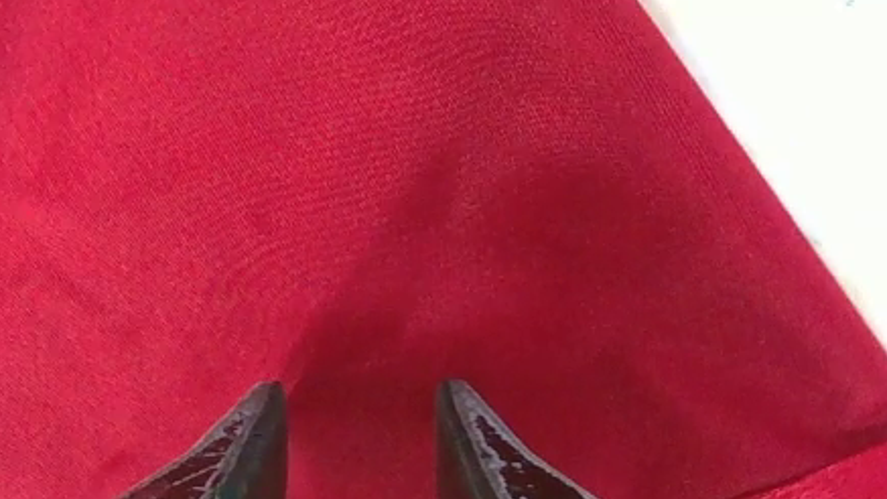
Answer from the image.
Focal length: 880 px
Prompt: Could you estimate how far the red cloth seen at <31, 134> is from the fingertips of the gripper? In metres, please. Just the number.
Response: 0.072

